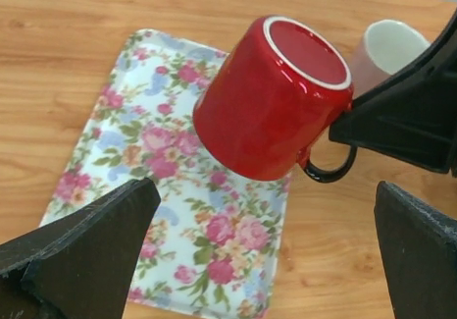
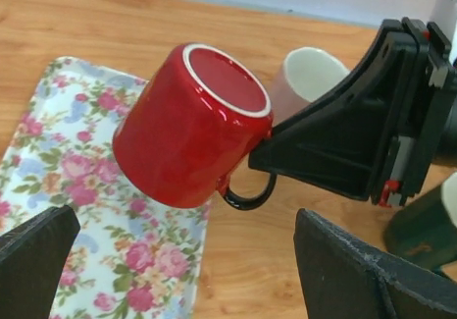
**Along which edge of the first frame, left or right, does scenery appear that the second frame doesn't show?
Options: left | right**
left

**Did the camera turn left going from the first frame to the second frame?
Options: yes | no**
no

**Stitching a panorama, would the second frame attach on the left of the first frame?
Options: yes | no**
no

